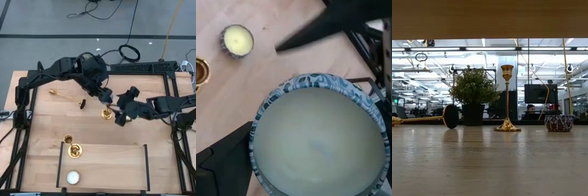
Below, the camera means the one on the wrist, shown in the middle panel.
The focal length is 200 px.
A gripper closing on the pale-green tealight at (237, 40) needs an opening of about 2.4 inches.
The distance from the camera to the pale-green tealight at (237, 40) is 14.6 inches.
